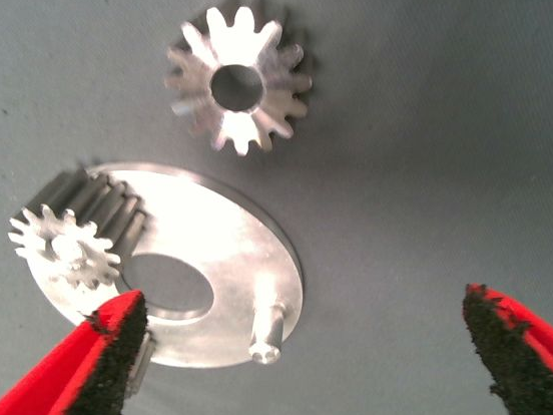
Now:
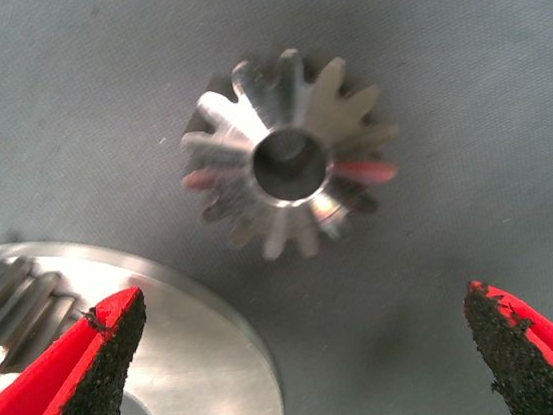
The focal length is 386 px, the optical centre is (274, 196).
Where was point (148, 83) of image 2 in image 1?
[151, 43]
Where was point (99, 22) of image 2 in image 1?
[110, 7]
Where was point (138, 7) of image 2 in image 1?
out of view
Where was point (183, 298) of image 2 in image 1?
[209, 192]
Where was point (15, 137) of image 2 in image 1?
[81, 95]
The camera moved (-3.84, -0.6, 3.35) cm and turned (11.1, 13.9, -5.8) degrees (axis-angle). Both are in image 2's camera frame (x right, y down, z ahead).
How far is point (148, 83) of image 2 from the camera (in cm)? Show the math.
Same point in image 1: (151, 43)
Lens distortion: small
Corrected for the turn = (151, 43) rotated by (-11.1, -13.9, 5.8) degrees = (63, 96)
Parallax in x = 63 - 148 = -85 px
Pixels from centre = 63 - 274 = -211 px
Depth = (focal length × move right - pixels from centre × move ahead) / parallax = (386 × (-3.84) - (-211) × 3.35) / (-85) = (-1482.24 - (-706.85)) / (-85) = -775.39 / (-85) = 9.1 cm
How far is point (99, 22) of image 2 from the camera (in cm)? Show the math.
Same point in image 1: (110, 7)
Lens distortion: small
Corrected for the turn = (110, 7) rotated by (-11.1, -13.9, 5.8) degrees = (23, 54)
Parallax in x = 23 - 99 = -76 px
Pixels from centre = 23 - 274 = -251 px
Depth = (focal length × move right - pixels from centre × move ahead) / parallax = (386 × (-3.84) - (-251) × 3.35) / (-76) = (-1482.24 - (-840.85)) / (-76) = -641.39 / (-76) = 8.4 cm
